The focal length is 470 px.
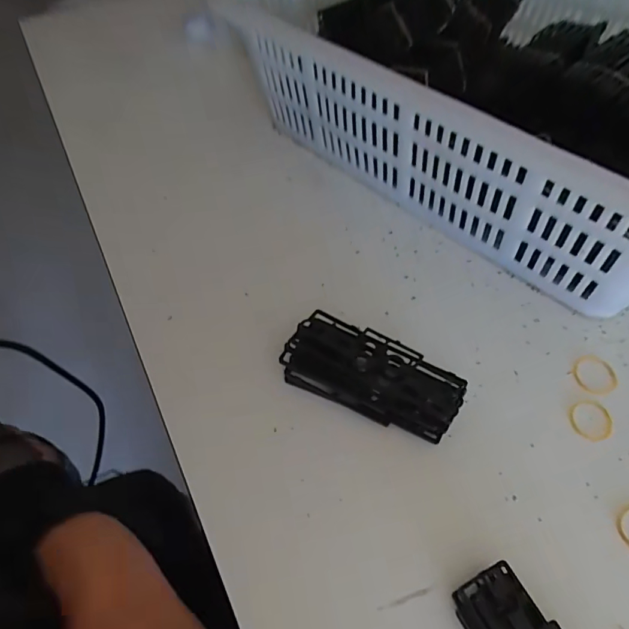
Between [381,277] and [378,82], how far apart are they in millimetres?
157

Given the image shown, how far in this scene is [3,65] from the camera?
89.4 cm

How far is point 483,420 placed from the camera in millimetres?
336

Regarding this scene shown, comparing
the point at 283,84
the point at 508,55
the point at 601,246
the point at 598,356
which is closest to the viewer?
the point at 601,246

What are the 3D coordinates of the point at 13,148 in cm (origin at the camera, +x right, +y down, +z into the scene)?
(-67.8, -37.4, 105.6)

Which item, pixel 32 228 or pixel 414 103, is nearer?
pixel 414 103

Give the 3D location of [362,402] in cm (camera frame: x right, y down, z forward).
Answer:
(3.4, 6.3, 33.6)

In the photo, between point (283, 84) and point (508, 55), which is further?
point (508, 55)

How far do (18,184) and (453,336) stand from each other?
3.874 ft

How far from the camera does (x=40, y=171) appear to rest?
3.543ft

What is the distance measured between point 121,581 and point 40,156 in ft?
3.499

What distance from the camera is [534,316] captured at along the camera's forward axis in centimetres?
39.2

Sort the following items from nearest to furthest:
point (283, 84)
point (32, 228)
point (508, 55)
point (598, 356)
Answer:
point (598, 356)
point (283, 84)
point (508, 55)
point (32, 228)

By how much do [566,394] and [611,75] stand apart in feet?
0.979

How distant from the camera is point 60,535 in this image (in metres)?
0.244

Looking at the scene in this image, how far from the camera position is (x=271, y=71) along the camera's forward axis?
48.3cm

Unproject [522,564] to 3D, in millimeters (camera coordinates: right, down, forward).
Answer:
(133, 160, 300)

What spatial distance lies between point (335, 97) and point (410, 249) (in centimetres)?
15.6

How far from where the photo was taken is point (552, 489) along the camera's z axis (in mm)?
308

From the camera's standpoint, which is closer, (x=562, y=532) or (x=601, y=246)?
(x=562, y=532)

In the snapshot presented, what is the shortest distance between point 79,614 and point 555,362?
34.8 cm

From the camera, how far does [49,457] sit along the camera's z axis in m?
0.297

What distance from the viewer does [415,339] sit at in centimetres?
38.5
